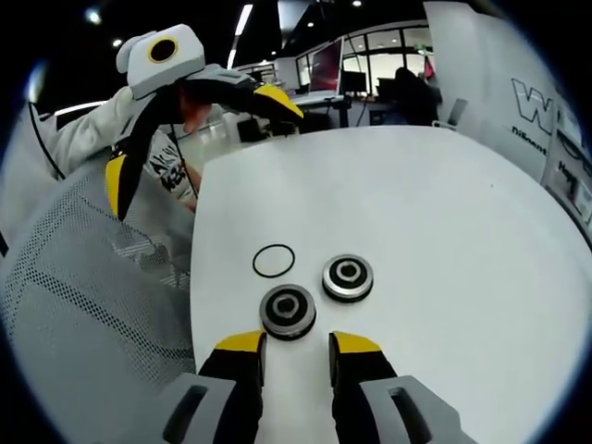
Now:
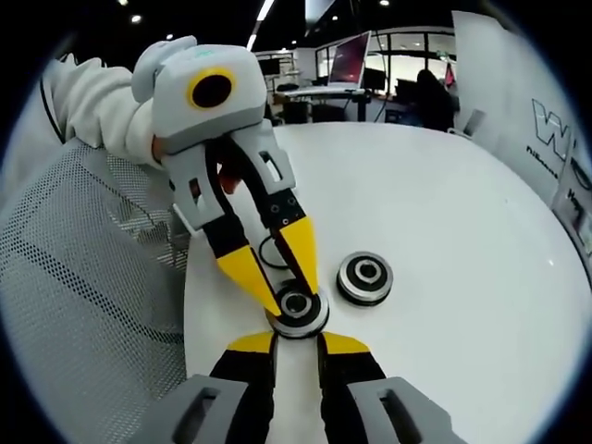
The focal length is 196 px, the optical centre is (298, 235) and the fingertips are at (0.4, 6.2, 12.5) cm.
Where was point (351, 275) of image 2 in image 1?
[333, 276]
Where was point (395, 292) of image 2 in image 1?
[377, 288]
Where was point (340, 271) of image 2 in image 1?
[324, 273]
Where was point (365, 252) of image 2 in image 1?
[346, 255]
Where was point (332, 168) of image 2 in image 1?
[315, 177]
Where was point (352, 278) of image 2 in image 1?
[335, 279]
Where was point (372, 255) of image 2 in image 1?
[352, 257]
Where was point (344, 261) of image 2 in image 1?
[327, 264]
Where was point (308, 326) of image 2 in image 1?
[297, 325]
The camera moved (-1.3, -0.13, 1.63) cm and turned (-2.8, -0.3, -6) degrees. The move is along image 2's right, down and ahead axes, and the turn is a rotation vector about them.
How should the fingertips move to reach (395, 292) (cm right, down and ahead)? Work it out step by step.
Match in image 1: (377, 288)
Lens distortion: too large to triangulate
Estimated depth ≈ 14.1 cm
Right of the camera ≈ 7.9 cm
Down from the camera ≈ 4.6 cm
From the fingertips = (right, down, depth) - fingertips = (7.9, 4.6, 14.1) - (0.4, 6.2, 12.5) = (7.5, -1.6, 1.6) cm
Between the fingers? no
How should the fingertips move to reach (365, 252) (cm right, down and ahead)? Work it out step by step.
Match in image 1: (346, 255)
Lens distortion: too large to triangulate
Estimated depth ≈ 14.7 cm
Right of the camera ≈ 5.3 cm
Down from the camera ≈ 1.3 cm
From the fingertips = (right, down, depth) - fingertips = (5.3, 1.3, 14.7) - (0.4, 6.2, 12.5) = (4.9, -4.9, 2.2) cm
Between the fingers? no
